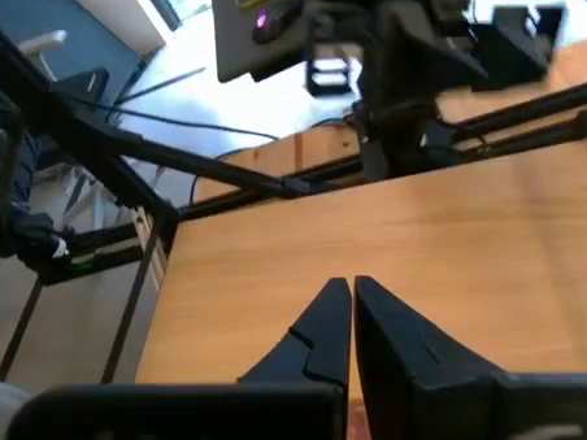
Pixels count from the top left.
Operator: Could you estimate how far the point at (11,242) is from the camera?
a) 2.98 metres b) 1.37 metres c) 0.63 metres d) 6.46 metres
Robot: c
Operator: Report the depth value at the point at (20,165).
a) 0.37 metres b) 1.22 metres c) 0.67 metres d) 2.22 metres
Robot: c
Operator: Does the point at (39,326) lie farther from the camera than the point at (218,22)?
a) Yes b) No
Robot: a
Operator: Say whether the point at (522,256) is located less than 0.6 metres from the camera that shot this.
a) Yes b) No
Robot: a
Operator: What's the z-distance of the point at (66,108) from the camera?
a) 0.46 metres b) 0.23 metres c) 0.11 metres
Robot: a
